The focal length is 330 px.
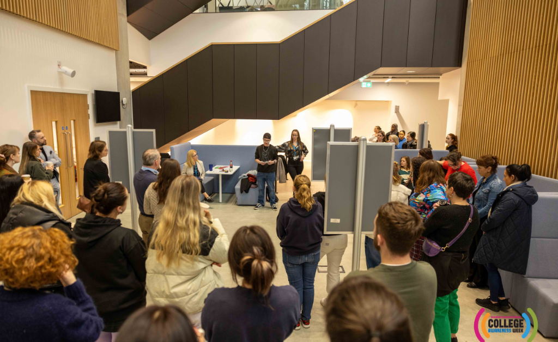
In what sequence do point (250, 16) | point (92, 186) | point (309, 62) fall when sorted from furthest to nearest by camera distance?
point (250, 16), point (309, 62), point (92, 186)

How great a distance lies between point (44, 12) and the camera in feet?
18.3

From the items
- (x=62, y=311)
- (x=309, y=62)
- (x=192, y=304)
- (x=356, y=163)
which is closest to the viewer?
(x=62, y=311)

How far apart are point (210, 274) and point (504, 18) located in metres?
7.26

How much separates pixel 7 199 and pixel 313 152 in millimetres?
3192

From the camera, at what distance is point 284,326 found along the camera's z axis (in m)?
1.37

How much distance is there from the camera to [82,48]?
266 inches

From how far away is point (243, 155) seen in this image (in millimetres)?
8391

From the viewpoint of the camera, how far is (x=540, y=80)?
5.18m

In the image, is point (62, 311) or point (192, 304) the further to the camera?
point (192, 304)

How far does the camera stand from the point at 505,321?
3285 millimetres

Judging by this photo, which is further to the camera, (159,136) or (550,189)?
(159,136)

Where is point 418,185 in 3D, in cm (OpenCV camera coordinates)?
(144, 15, 340)

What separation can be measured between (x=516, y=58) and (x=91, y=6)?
327 inches

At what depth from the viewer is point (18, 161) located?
3.80 meters

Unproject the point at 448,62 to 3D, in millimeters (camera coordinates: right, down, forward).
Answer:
(4194, -2686, 8180)

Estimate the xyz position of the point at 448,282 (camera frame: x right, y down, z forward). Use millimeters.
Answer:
(1299, 859, 2541)

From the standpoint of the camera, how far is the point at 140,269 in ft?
6.45

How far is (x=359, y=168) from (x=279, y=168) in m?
4.44

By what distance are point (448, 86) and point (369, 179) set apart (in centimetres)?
739

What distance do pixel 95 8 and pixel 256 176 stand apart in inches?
195

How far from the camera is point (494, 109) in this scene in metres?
6.53

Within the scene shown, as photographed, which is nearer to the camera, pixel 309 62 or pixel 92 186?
pixel 92 186
